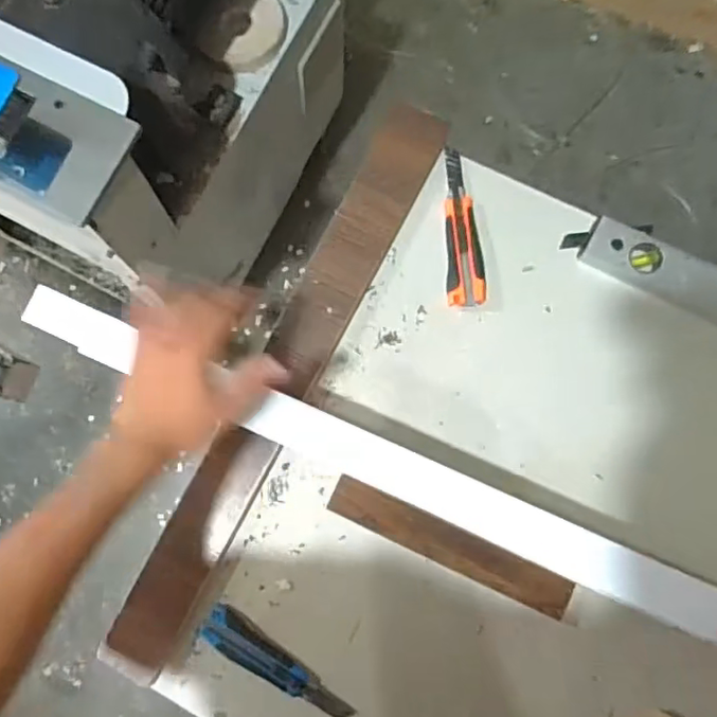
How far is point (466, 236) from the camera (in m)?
0.715
